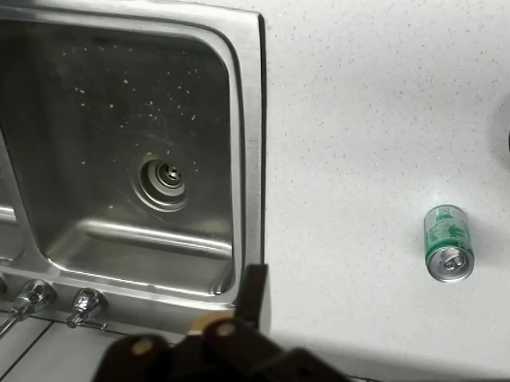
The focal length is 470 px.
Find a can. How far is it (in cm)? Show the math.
Position in the image: (448, 249)
Opposite edges: (424, 245), (471, 242)
Apparent span = sqrt((471 - 424)^2 + (245 - 242)^2) = 47 px
Physical span: about 5.4 cm
Depth = focal length * physical span / apparent span = 470 * 5.4 / 47 = 54.0 cm
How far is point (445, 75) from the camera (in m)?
0.55
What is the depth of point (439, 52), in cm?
53.6
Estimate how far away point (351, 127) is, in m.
0.60
